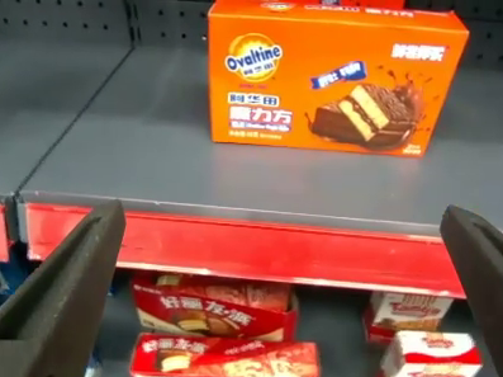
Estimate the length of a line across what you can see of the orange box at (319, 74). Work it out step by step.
Actual span ≈ 17.6 cm
Edge pixels: (209, 67), (449, 84)
Apparent span = sqrt((449 - 209)^2 + (84 - 67)^2) = 241 px
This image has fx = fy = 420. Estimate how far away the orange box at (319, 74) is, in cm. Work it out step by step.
Depth = focal length * actual span / apparent span = 420 * 17.6 / 241 = 30.7 cm
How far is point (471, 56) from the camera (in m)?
0.496
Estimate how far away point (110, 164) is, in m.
0.327
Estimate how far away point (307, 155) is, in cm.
34.1
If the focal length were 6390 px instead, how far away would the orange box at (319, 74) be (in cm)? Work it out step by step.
Depth = focal length * actual span / apparent span = 6390 * 17.6 / 241 = 466.7 cm
